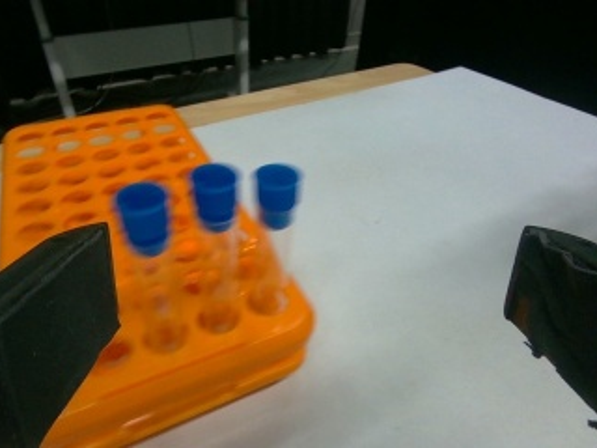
At what distance from the camera does the point at (480, 94) appear?
Answer:
The point at (480, 94) sits about 519 mm away.
I need to know: is the point at (446, 251) over 500 mm from the camera?
Answer:
no
I want to know how far the point at (260, 426) is from the camera.
Answer:
Close to 182 mm.
Give me the depth of the point at (342, 288).
Answer:
About 252 mm.
Judging by depth only, is the point at (144, 60) nearer to the viewer than the point at (120, 297)?
Answer:
no
Can you tell how far the point at (349, 64) is from the camera?
Answer:
Approximately 2479 mm.
